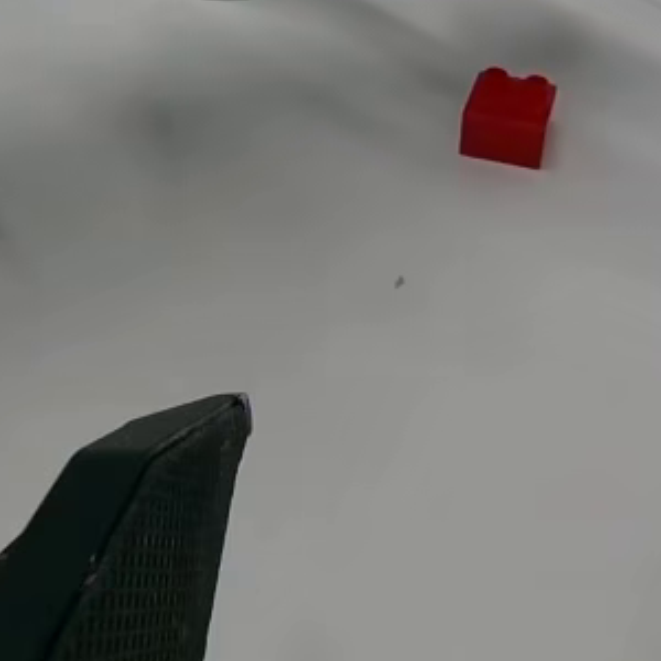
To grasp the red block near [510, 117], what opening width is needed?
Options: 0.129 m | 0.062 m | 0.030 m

0.030 m

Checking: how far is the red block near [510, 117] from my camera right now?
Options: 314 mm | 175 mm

314 mm

